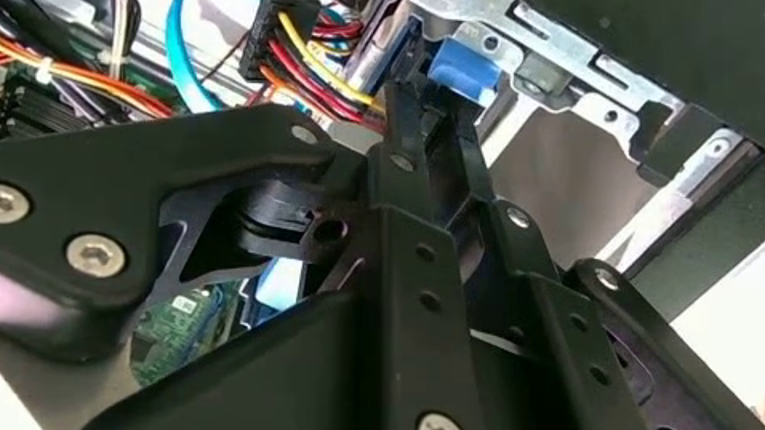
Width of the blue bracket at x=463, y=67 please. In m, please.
0.011 m
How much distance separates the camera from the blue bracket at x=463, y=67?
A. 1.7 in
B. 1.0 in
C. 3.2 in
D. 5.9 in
D.
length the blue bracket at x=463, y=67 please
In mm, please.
17 mm
